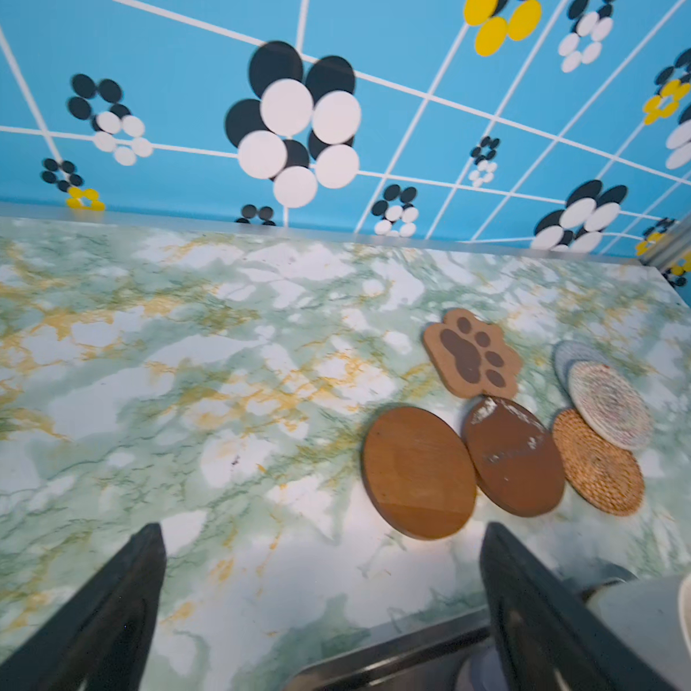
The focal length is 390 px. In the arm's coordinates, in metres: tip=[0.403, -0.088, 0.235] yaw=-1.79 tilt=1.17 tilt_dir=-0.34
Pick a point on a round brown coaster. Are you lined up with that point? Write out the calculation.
Round brown coaster: at (509, 442)
Spot straight below the gripper: (226, 621)
Gap right in the picture ≈ 0.261 m
Gap up in the picture ≈ 0.139 m
Picture right, in the arm's axes = (cos(yaw), sin(yaw)) = (cos(-1.79), sin(-1.79)) = (-0.217, -0.976)
Picture up, in the arm's axes = (-sin(yaw), cos(yaw)) = (0.976, -0.217)
Move = gap right × picture right + gap up × picture up = 0.261 × (-0.217, -0.976) + 0.139 × (0.976, -0.217) = (0.079, -0.285) m
Target = tip + move = (0.403, -0.088) + (0.079, -0.285) = (0.482, -0.373) m
Length of the move = √(0.079² + (-0.285)²) = 0.296 m
Lined up (within 0.02 m)? 0.296 ≥ 0.02, so no
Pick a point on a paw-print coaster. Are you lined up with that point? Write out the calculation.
Paw-print coaster: at (478, 365)
Spot straight below the gripper: (226, 621)
Gap right in the picture ≈ 0.252 m
Gap up in the picture ≈ 0.224 m
Picture right, in the arm's axes = (cos(yaw), sin(yaw)) = (cos(-1.79), sin(-1.79)) = (-0.217, -0.976)
Picture up, in the arm's axes = (-sin(yaw), cos(yaw)) = (0.976, -0.217)
Move = gap right × picture right + gap up × picture up = 0.252 × (-0.217, -0.976) + 0.224 × (0.976, -0.217) = (0.164, -0.295) m
Target = tip + move = (0.403, -0.088) + (0.164, -0.295) = (0.567, -0.383) m
Length of the move = √(0.164² + (-0.295)²) = 0.338 m
Lined up (within 0.02 m)? 0.338 ≥ 0.02, so no
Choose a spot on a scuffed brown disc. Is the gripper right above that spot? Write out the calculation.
Scuffed brown disc: at (417, 471)
Spot straight below the gripper: (226, 621)
Gap right in the picture ≈ 0.152 m
Gap up in the picture ≈ 0.103 m
Picture right, in the arm's axes = (cos(yaw), sin(yaw)) = (cos(-1.79), sin(-1.79)) = (-0.217, -0.976)
Picture up, in the arm's axes = (-sin(yaw), cos(yaw)) = (0.976, -0.217)
Move = gap right × picture right + gap up × picture up = 0.152 × (-0.217, -0.976) + 0.103 × (0.976, -0.217) = (0.068, -0.171) m
Target = tip + move = (0.403, -0.088) + (0.068, -0.171) = (0.471, -0.259) m
Length of the move = √(0.068² + (-0.171)²) = 0.184 m
Lined up (within 0.02 m)? 0.184 ≥ 0.02, so no
